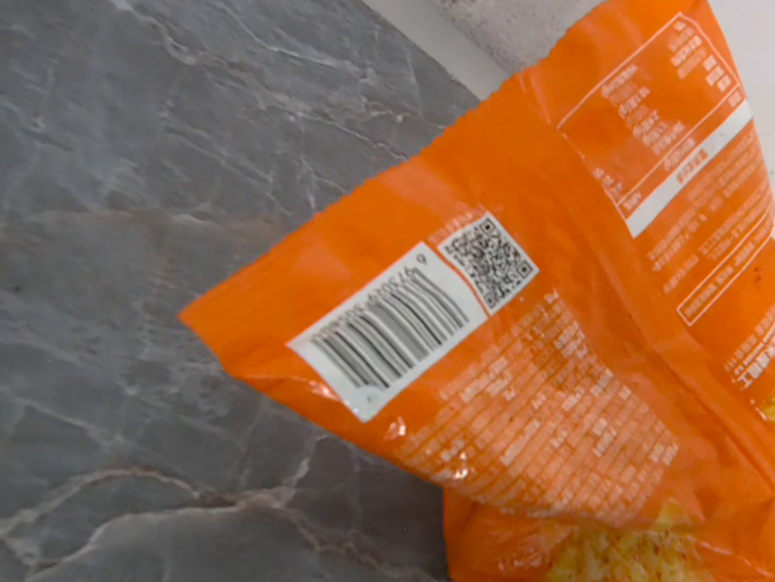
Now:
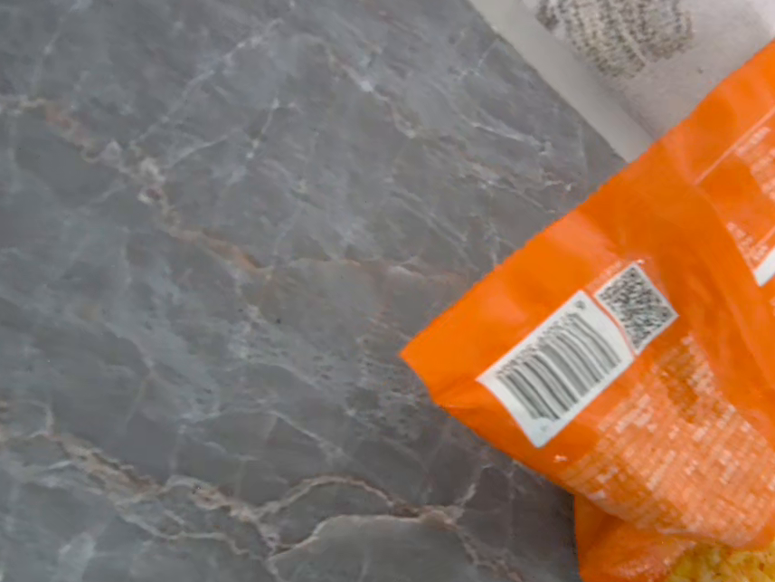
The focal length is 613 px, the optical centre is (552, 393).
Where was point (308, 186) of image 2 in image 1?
[52, 125]
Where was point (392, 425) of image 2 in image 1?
[191, 401]
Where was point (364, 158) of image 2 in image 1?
[129, 91]
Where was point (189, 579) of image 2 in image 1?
out of view
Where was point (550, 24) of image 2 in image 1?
out of view
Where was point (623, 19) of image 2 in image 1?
out of view
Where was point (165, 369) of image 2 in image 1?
out of view
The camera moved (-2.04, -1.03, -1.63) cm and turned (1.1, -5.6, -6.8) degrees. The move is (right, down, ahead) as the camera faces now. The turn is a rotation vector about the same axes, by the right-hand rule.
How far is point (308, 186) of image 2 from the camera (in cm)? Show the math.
Match in image 1: (52, 125)
Lens distortion: small, but non-square pixels can throw off triangulation
Depth by eye ≈ 14.0 cm
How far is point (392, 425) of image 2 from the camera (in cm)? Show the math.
Match in image 1: (191, 401)
Lens distortion: small
Without the rotation = (191, 401) rotated by (-1.1, 5.6, 6.8) degrees = (268, 375)
Shift in x = 268 − 392 = -124 px
Pixels from centre = 268 − 552 = -284 px
Depth = (focal length × move right − pixels from centre × move ahead) / shift = (613 × (-2.04) − (-284) × (-1.63)) / (-124) = (-1250.52 − 462.92) / (-124) = -1713.44 / (-124) = 13.8 cm
